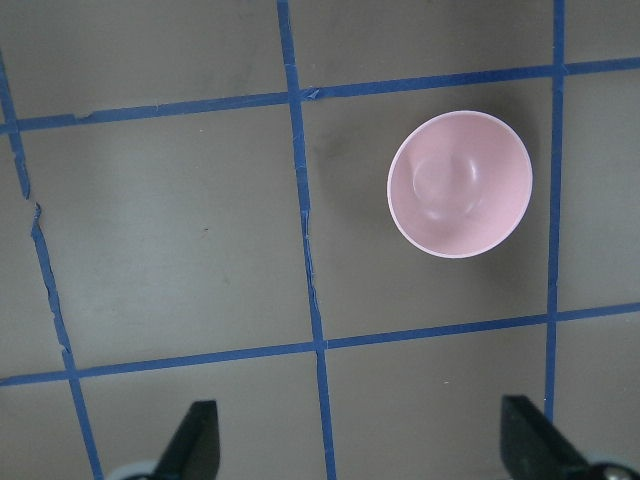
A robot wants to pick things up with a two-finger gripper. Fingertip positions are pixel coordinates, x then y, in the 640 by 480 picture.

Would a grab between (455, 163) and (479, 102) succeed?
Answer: Yes

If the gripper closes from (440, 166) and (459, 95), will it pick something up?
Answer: Yes

